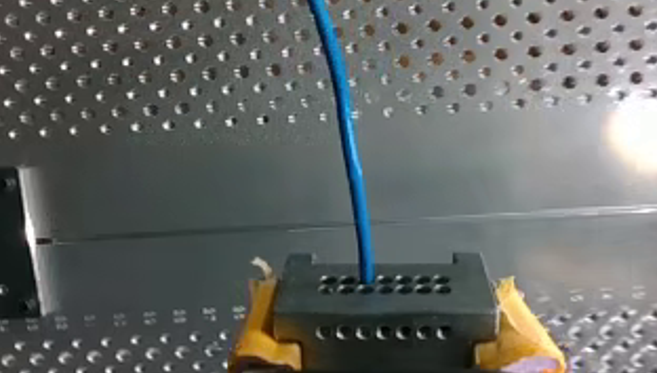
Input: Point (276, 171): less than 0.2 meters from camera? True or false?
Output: false
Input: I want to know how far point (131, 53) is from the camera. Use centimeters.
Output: Maybe 40.8 centimeters.
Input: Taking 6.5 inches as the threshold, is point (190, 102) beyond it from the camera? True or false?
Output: true
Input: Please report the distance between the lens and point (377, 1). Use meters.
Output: Around 0.388 meters.
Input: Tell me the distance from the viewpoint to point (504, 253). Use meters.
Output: That's 0.398 meters.
